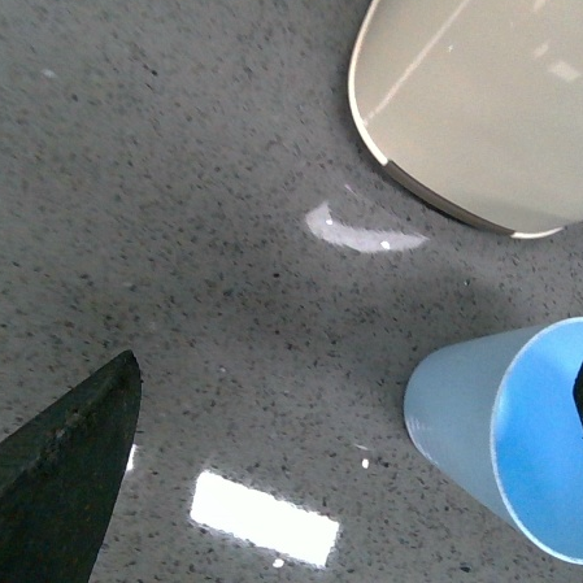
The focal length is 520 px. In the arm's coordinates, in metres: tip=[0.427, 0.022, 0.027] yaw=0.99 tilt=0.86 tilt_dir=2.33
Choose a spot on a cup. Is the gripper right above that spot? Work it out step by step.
Cup: at (491, 414)
Spot straight below the gripper: (245, 407)
Error right in the picture ≈ 0.065 m
Error up in the picture ≈ -0.005 m
Picture right, in the arm's axes = (cos(yaw), sin(yaw)) = (cos(0.99), sin(0.99)) = (0.549, 0.836)
Picture up, in the arm's axes = (-sin(yaw), cos(yaw)) = (-0.836, 0.549)
Move = error right × picture right + error up × picture up = 0.065 × (0.549, 0.836) + (-0.005) × (-0.836, 0.549) = (0.040, 0.052) m
Goal = tip + move = (0.427, 0.022) + (0.040, 0.052) = (0.467, 0.074) m
Distance to move = √(0.040² + 0.052²) = 0.066 m
Lined up (within 0.02 m)? 0.066 ≥ 0.02, so no
